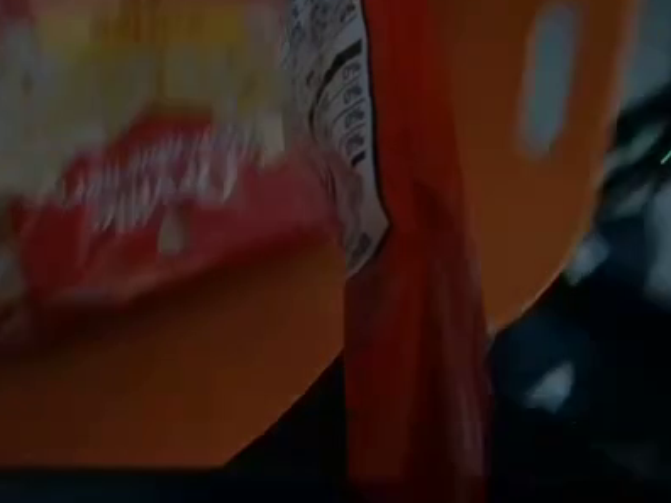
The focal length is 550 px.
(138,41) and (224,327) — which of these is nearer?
(138,41)

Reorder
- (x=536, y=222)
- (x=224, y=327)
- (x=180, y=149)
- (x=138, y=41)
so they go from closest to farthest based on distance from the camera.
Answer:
(x=138, y=41)
(x=180, y=149)
(x=224, y=327)
(x=536, y=222)

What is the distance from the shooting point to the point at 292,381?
0.220 meters

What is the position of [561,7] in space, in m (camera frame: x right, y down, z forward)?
(0.094, -0.101, 0.228)

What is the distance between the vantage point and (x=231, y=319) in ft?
0.753

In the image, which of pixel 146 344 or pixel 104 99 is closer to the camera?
pixel 104 99

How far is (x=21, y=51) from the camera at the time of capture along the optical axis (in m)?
0.161

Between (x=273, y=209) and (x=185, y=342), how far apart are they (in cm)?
6.6

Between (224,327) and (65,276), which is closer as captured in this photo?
(65,276)

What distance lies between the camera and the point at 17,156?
172 millimetres

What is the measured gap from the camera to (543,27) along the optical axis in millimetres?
237

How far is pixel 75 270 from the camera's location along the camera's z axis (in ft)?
0.648

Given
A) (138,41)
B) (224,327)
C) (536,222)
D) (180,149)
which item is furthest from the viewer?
(536,222)

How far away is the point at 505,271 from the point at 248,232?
0.126 metres

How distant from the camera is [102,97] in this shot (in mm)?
179

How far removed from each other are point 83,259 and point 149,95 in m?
0.063

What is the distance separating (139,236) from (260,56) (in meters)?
0.080

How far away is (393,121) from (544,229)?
0.187 meters

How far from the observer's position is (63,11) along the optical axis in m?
0.164

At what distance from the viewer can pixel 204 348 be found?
21.9 cm

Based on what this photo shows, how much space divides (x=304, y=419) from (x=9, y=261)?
15.4 cm

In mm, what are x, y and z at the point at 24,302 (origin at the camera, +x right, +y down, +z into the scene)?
(-107, 18, 191)

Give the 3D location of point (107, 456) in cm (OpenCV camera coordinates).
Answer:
(-7.7, 7.0, 18.5)
